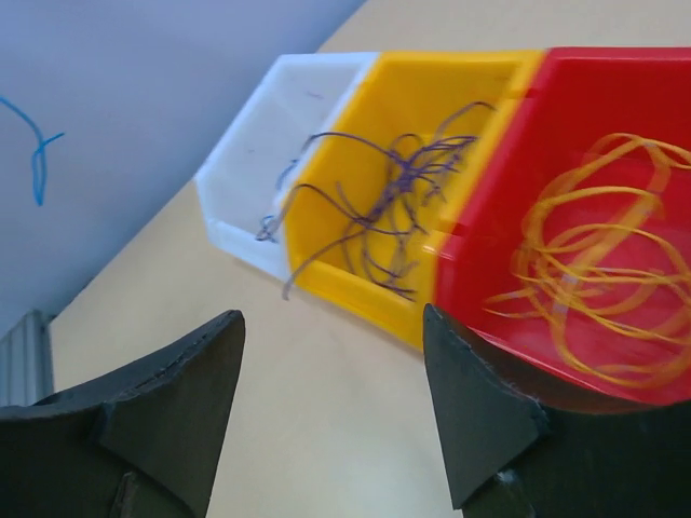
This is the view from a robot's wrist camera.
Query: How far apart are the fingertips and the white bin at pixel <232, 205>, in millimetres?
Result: 268 millimetres
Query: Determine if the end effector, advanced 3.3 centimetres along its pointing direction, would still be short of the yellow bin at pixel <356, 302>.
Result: yes
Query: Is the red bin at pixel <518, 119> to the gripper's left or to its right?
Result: right
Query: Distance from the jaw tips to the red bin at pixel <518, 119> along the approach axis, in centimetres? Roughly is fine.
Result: 12 centimetres
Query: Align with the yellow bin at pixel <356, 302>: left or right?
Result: right
